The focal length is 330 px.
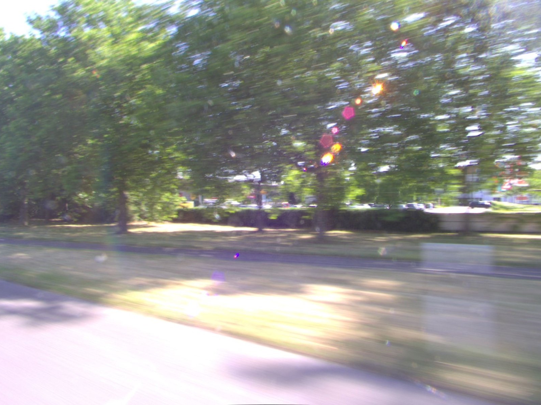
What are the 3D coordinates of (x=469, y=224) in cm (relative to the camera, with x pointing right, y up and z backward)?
(1127, -121, -1885)

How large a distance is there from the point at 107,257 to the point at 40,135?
14.8 m

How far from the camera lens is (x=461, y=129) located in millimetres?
14622

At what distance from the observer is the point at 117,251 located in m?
11.7

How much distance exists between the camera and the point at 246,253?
478 inches

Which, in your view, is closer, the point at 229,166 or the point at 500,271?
the point at 500,271

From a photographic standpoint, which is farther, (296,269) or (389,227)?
(389,227)

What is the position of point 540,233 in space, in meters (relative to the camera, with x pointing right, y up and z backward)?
(16.02, -1.79, -19.81)

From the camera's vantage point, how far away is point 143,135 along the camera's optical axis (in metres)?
20.0

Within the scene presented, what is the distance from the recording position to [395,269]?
8.73m

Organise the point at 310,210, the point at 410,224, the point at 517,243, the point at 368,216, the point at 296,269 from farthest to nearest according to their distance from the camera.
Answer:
1. the point at 310,210
2. the point at 368,216
3. the point at 410,224
4. the point at 517,243
5. the point at 296,269

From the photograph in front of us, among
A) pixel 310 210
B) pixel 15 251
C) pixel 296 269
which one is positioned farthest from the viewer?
pixel 310 210

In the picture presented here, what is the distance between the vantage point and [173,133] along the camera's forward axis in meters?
12.2

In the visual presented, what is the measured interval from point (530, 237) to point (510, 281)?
50.1ft

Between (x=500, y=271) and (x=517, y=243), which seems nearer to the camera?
(x=500, y=271)

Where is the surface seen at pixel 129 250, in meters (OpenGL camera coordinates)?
(-5.68, -1.88, -13.32)

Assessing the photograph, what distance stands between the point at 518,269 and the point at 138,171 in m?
20.7

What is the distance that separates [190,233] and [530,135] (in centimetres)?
2173

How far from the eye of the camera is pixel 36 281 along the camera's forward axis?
7004 millimetres

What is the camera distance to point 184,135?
12.2 m

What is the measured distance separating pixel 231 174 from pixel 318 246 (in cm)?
480

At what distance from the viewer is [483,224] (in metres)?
20.9

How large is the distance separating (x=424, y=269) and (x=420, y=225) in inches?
566
